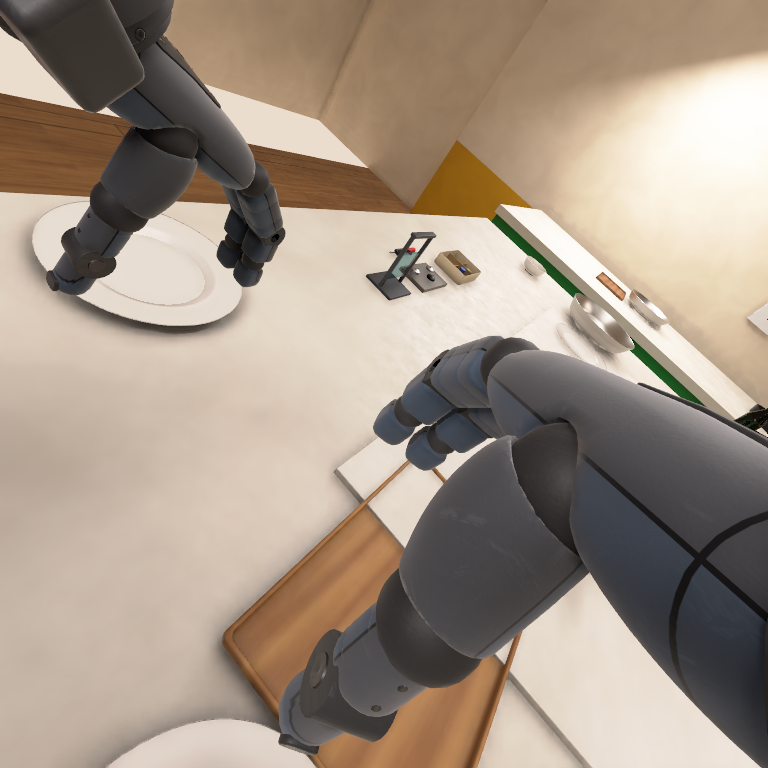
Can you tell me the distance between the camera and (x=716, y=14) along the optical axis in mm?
2981

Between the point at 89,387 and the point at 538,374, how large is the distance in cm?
54.2

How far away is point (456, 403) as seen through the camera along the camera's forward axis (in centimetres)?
14.8

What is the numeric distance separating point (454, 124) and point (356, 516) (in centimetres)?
471.6

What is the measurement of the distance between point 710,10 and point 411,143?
258.4cm

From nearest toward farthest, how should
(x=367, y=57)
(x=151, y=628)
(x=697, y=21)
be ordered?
(x=151, y=628) < (x=697, y=21) < (x=367, y=57)

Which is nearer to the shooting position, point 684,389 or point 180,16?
point 684,389

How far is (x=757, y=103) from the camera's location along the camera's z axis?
3007 mm

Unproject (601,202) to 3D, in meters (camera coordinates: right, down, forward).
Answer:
(1.961, -1.637, 3.691)

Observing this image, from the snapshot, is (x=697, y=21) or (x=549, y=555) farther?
(x=697, y=21)

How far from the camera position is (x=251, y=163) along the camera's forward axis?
8.16 inches

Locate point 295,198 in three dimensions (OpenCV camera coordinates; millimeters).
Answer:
(-706, -1480, 3265)

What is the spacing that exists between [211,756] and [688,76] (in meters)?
4.612

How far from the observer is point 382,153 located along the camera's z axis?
4.730 meters

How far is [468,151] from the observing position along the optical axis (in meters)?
4.146

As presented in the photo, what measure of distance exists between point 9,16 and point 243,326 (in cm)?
62.9

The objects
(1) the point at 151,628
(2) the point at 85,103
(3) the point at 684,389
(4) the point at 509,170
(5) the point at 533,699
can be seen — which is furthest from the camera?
(4) the point at 509,170

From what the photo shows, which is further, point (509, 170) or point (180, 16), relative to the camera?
point (509, 170)

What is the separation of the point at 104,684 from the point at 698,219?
444.9cm

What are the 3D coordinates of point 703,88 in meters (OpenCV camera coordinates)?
(2.444, -2.260, 3.131)

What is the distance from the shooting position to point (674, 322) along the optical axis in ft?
12.061

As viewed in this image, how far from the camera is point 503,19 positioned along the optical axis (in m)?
3.737

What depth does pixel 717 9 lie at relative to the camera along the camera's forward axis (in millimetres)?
2971
